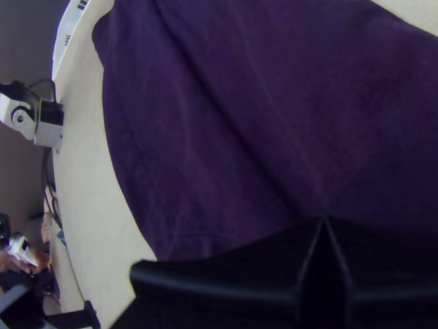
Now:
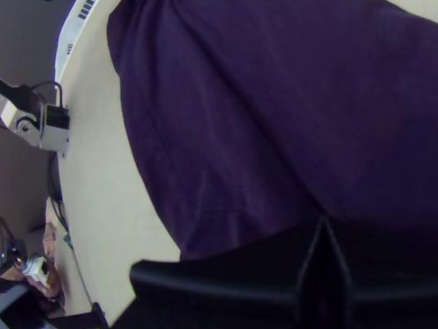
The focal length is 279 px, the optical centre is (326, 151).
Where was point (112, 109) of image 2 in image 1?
[102, 109]
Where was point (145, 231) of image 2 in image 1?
[131, 239]
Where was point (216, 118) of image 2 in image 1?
[194, 133]
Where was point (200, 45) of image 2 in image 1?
[182, 50]
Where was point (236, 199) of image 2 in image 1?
[212, 222]
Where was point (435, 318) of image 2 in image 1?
on the gripper
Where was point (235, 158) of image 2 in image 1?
[212, 180]
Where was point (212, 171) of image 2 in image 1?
[190, 190]
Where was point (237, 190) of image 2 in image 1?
[213, 213]
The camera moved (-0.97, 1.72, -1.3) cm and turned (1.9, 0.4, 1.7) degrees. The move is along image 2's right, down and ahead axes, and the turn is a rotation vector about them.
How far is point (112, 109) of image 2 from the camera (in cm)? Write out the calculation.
Same point in image 1: (102, 109)
Lens distortion: too large to triangulate
Estimated depth ≈ 25.5 cm
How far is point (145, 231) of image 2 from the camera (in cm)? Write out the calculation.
Same point in image 1: (131, 239)
Lens distortion: too large to triangulate
Estimated depth ≈ 20.2 cm
